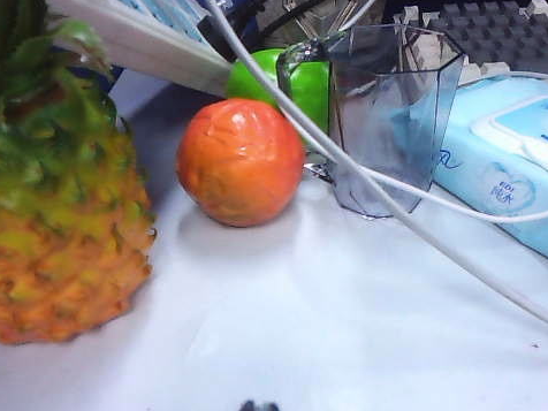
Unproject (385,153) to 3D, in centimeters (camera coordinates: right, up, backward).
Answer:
(6.6, 3.1, -30.6)

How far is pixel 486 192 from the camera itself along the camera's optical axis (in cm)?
31.9

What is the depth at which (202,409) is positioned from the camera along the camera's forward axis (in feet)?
0.772

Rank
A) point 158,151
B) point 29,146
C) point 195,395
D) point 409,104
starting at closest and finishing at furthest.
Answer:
point 29,146, point 195,395, point 409,104, point 158,151

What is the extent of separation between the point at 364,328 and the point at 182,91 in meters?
0.319

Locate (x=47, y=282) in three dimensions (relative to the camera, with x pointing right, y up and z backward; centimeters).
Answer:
(-9.8, -3.3, -23.6)

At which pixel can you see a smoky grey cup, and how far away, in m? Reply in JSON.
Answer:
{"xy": [388, 114], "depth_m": 0.287}

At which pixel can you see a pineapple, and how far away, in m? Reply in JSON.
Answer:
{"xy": [31, 166], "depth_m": 0.211}

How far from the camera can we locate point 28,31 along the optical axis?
0.659ft

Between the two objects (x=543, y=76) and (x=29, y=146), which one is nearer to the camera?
(x=29, y=146)

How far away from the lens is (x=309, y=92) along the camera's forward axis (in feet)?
1.155

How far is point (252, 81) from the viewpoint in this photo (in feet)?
1.182

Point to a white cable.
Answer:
(427, 235)

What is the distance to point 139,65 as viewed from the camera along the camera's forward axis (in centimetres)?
32.2

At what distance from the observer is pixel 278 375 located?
24.6 centimetres

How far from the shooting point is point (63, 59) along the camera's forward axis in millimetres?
218

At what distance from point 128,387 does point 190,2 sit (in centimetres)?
34.1

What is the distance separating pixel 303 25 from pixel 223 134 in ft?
0.689

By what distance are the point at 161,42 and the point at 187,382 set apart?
7.79 inches

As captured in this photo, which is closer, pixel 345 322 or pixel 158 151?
pixel 345 322

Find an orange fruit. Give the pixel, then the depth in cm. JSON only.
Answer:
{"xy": [241, 161], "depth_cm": 29.0}
